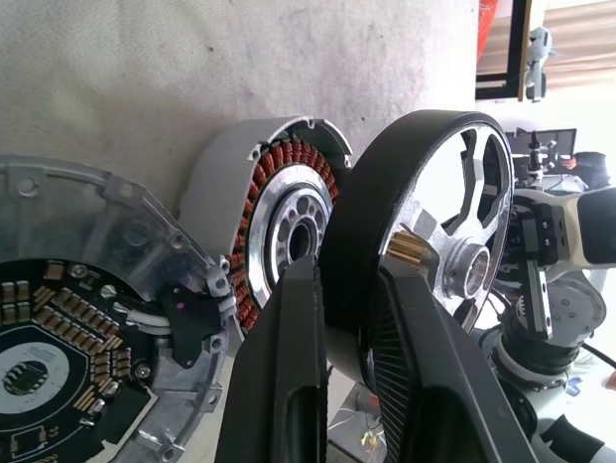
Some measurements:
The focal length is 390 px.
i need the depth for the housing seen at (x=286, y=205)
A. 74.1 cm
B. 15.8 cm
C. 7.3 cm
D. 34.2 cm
B

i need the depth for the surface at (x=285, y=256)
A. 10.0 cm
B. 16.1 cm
B

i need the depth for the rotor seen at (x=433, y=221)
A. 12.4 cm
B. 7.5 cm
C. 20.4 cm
A

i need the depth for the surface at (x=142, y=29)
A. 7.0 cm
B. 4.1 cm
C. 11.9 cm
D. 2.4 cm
C

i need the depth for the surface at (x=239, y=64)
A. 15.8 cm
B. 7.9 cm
A

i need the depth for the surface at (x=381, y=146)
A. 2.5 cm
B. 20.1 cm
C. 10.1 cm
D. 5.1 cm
C

